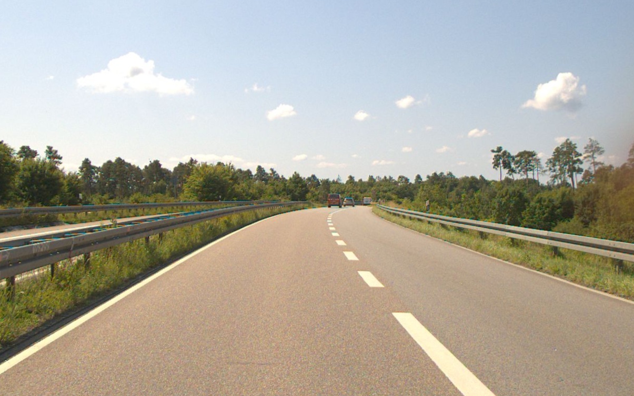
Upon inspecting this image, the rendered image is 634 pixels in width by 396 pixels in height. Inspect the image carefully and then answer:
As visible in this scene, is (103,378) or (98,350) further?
(98,350)

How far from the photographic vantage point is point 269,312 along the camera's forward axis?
36.1ft

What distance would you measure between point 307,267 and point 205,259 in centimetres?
289

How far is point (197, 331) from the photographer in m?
9.47

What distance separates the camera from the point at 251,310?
36.9 ft

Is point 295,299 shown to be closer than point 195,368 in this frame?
No

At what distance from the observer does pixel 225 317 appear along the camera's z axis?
10535 millimetres

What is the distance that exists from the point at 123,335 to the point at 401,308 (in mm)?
4160

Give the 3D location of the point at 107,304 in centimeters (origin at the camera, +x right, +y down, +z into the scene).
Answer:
(-284, 137, 1145)

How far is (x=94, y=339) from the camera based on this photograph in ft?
28.9

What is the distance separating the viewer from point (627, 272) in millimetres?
15608

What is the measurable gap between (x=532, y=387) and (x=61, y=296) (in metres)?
6.76

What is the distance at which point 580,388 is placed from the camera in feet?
23.1

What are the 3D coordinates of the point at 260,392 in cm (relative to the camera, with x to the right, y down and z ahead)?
(-44, 144, 661)

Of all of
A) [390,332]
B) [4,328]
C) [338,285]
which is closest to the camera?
[4,328]

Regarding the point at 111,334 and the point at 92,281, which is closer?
the point at 111,334

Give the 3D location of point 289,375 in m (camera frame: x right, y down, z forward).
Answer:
(-0.23, 1.44, 7.24)

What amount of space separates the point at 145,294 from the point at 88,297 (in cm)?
109

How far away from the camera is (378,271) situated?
17300 mm

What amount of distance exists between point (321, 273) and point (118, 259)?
12.8 ft

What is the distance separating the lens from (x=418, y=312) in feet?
37.0

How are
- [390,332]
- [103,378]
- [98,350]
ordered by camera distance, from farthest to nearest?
[390,332], [98,350], [103,378]

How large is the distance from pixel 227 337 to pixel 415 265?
1037 cm
